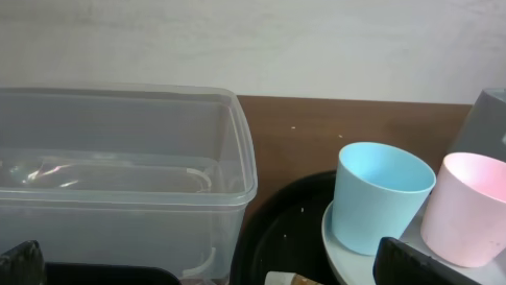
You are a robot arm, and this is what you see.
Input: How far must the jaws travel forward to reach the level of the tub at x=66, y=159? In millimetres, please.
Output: 293 millimeters
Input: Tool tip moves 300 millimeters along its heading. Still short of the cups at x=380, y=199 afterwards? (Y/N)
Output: N
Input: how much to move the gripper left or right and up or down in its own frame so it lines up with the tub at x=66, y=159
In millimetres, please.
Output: 181 millimeters left; 136 millimeters down
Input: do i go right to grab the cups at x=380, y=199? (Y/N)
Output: Y
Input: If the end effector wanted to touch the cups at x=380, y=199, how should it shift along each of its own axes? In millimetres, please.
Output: 136 millimeters right; 92 millimeters down; 152 millimeters forward
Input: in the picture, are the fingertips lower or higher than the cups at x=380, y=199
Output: lower
